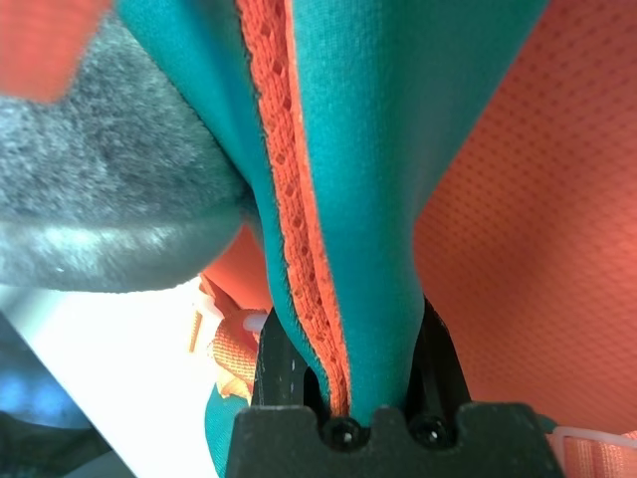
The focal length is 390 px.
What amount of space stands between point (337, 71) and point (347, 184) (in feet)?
0.054

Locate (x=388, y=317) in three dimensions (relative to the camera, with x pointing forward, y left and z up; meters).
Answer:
(0.073, -0.014, -0.015)

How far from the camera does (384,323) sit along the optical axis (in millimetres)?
74

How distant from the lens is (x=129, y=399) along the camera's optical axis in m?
0.247

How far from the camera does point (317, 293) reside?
7.4 cm

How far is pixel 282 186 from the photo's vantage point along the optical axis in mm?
66

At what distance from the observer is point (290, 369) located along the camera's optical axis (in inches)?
3.23

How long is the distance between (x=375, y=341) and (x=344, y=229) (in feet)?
0.080

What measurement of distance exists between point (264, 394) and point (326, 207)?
0.134ft

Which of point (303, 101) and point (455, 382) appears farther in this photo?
point (455, 382)

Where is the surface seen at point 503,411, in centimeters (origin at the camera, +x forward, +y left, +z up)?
(6.7, -3.3, -3.0)

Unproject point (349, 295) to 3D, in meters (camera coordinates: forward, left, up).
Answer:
(0.071, -0.007, -0.010)

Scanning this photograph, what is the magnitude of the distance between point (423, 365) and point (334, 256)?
3.4 centimetres

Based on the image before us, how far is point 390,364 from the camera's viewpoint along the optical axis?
7.7 cm

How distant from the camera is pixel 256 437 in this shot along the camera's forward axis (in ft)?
0.210

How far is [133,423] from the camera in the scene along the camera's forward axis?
0.774ft

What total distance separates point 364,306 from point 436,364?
2.4 centimetres

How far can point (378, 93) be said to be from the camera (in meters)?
0.055

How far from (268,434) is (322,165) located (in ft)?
0.147
